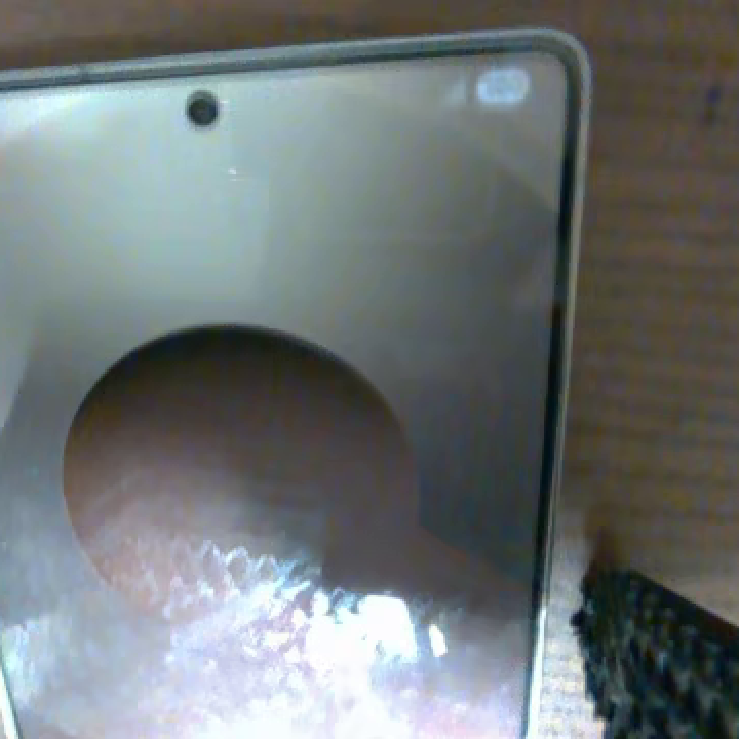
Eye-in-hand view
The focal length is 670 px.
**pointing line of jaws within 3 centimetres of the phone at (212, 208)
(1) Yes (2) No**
(2)

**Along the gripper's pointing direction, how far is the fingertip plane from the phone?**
1.0 centimetres

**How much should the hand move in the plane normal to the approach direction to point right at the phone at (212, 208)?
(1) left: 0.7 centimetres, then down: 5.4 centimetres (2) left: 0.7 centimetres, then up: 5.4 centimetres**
(2)

